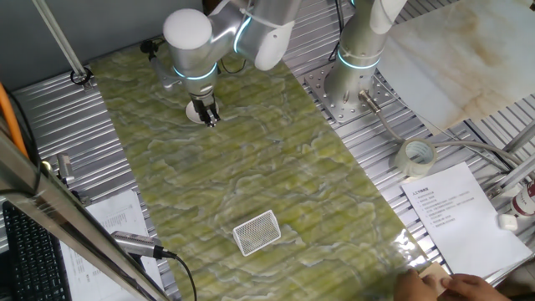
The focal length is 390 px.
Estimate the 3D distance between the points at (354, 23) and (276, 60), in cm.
30.2
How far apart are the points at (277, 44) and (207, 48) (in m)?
0.143
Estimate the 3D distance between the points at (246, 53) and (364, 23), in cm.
35.3
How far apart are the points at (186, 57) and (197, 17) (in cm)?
9.0
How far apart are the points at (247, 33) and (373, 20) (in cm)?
35.1
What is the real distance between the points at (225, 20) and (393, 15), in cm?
44.4
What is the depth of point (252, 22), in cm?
78.7
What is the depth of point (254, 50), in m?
0.806
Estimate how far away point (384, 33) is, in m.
1.017
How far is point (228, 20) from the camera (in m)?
0.791
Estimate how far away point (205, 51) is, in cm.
79.5
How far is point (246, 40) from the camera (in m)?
0.807
